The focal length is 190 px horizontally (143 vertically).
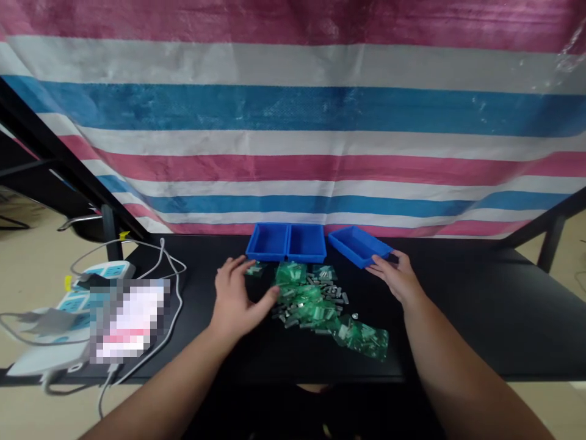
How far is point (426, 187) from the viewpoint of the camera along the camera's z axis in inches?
16.88

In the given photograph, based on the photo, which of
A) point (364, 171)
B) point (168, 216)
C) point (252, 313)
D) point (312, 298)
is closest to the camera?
point (252, 313)

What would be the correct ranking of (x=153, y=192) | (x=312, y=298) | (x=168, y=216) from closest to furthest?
(x=312, y=298)
(x=153, y=192)
(x=168, y=216)

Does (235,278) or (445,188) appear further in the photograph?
(445,188)

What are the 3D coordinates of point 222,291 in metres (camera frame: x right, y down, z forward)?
(-0.120, 0.161, 0.333)

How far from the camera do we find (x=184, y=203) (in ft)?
1.586

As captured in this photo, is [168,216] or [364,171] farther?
[168,216]

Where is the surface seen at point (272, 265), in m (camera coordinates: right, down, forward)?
(-0.051, 0.151, 0.484)

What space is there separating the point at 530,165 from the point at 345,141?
0.413 metres

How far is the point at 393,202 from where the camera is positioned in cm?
45.9

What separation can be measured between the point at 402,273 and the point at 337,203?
0.251 metres

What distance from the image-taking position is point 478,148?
0.356m

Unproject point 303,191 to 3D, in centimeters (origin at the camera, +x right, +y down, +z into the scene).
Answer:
(2.5, -8.9, 45.0)

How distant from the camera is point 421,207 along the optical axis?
465 mm

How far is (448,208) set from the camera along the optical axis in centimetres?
48.8

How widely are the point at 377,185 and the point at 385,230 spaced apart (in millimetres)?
246

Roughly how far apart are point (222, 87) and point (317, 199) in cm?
31.5

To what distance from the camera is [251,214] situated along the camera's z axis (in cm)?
53.2

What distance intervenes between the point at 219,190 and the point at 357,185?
0.321 meters

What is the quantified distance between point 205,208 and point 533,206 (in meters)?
0.941

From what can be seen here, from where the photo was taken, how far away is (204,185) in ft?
1.418

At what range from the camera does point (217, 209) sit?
50.7 cm

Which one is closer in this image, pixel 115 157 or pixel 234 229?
pixel 115 157
